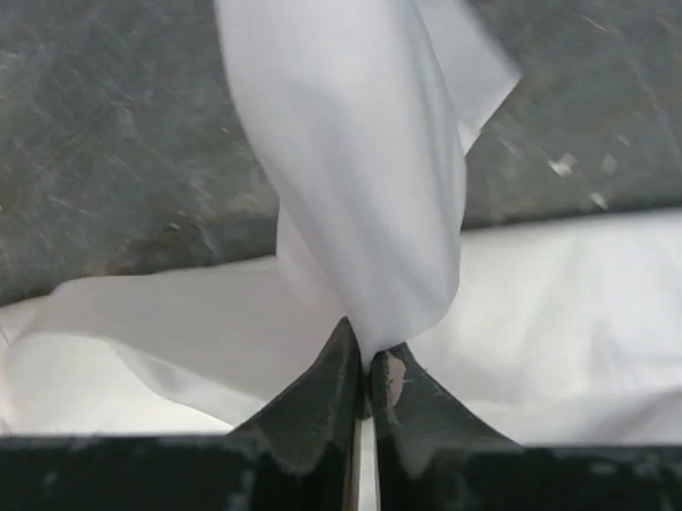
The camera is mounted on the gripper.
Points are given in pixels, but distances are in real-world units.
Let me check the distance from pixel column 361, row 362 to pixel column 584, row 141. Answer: 20 cm
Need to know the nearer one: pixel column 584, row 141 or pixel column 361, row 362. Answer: Pixel column 361, row 362
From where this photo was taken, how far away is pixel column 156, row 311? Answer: 27 cm
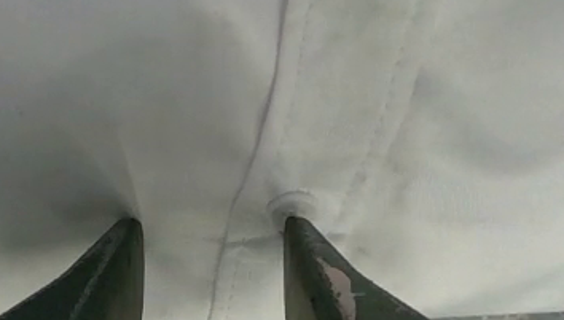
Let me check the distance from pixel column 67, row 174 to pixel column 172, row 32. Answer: 4 cm
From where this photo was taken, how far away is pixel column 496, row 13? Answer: 14 cm
